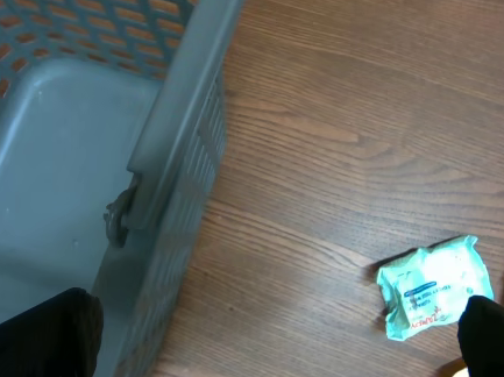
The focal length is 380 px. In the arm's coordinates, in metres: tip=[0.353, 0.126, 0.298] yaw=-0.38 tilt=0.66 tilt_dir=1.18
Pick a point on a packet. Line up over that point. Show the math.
Packet: pixel (430, 282)
Spot straight below the gripper: (272, 270)
Offset right in the picture ≈ 0.153 m
Offset up in the picture ≈ -0.009 m
Picture right, in the arm's axes = (cos(yaw), sin(yaw)) = (cos(-0.38), sin(-0.38)) = (0.929, -0.371)
Picture up, in the arm's axes = (-sin(yaw), cos(yaw)) = (0.371, 0.929)
Move = offset right × picture right + offset up × picture up = 0.153 × (0.929, -0.371) + (-0.009) × (0.371, 0.929) = (0.139, -0.065) m
Goal = tip + move = (0.353, 0.126) + (0.139, -0.065) = (0.492, 0.061) m
Length of the move = √(0.139² + (-0.065)²) = 0.153 m
Already lined up (within 0.02 m)? 0.153 ≥ 0.02, so no
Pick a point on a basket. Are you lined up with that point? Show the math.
Basket: pixel (64, 91)
Spot straight below the gripper: (272, 270)
Offset right in the picture ≈ -0.226 m
Offset up in the picture ≈ 0.182 m
Picture right, in the arm's axes = (cos(yaw), sin(yaw)) = (cos(-0.38), sin(-0.38)) = (0.929, -0.371)
Picture up, in the arm's axes = (-sin(yaw), cos(yaw)) = (0.371, 0.929)
Move = offset right × picture right + offset up × picture up = -0.226 × (0.929, -0.371) + 0.182 × (0.371, 0.929) = (-0.142, 0.253) m
Goal = tip + move = (0.353, 0.126) + (-0.142, 0.253) = (0.211, 0.379) m
Length of the move = √((-0.142)² + 0.253²) = 0.290 m
Lined up (within 0.02 m)? 0.290 ≥ 0.02, so no
